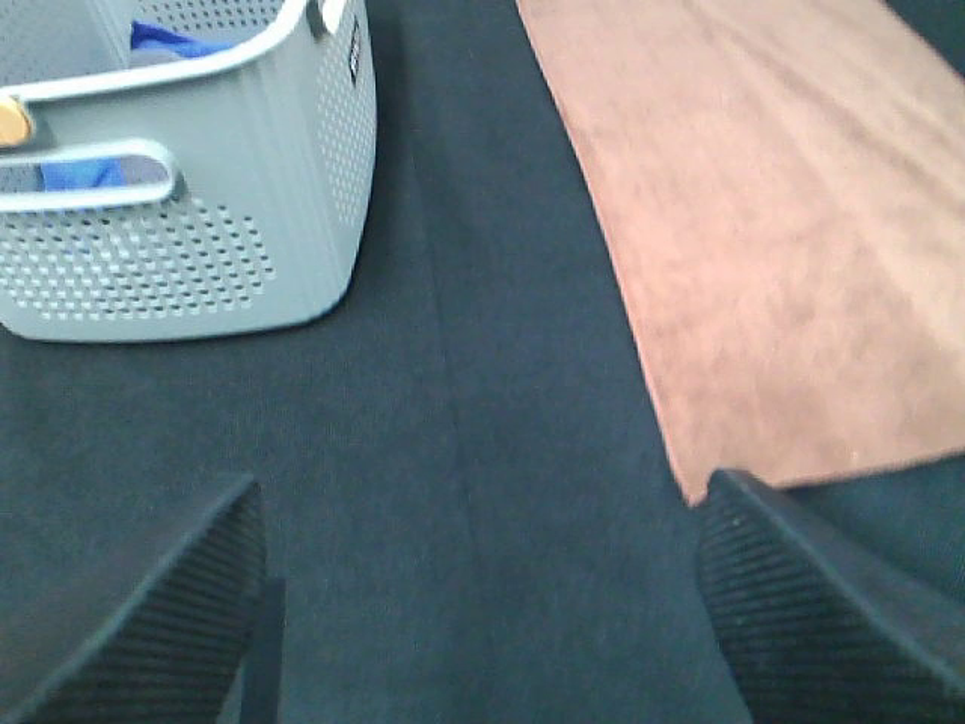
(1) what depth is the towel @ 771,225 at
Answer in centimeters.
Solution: 50.9 cm
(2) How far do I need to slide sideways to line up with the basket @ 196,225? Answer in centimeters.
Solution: 14.2 cm left
